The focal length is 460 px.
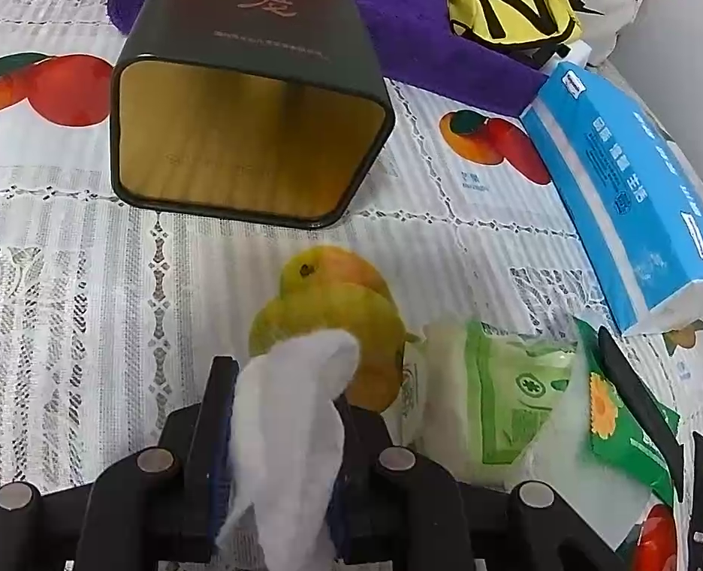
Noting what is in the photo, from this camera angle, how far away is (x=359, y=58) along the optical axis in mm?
126

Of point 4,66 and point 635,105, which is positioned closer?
point 4,66

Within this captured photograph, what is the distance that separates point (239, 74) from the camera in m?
0.105

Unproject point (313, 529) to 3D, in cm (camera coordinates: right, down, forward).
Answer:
(-0.5, 4.4, 7.5)

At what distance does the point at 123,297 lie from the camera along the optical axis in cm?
12.5

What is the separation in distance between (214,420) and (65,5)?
9.45 inches

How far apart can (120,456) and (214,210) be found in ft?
0.285

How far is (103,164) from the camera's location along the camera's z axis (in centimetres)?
14.5

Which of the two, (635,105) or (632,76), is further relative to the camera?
(632,76)

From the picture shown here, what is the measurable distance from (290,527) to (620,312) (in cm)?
20.5

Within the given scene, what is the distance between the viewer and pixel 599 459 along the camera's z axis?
0.123m

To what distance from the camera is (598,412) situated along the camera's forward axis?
0.422 ft

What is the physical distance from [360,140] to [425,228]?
68mm

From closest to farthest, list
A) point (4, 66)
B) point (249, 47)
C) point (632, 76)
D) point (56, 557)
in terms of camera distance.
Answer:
point (56, 557) < point (249, 47) < point (4, 66) < point (632, 76)

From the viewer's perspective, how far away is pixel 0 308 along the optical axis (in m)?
0.106

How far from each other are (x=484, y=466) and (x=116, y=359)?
4.12 inches

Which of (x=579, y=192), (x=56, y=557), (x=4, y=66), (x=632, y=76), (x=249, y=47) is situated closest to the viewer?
(x=56, y=557)

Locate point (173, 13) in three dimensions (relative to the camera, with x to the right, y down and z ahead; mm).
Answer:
(-48, -77, 107)

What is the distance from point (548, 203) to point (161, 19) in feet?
0.723

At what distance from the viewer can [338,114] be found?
0.399 feet

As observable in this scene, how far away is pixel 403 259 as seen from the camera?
17.8 centimetres

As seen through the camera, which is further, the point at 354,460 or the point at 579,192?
the point at 579,192

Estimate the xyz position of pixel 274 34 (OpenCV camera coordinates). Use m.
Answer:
(-0.020, -0.071, 0.116)
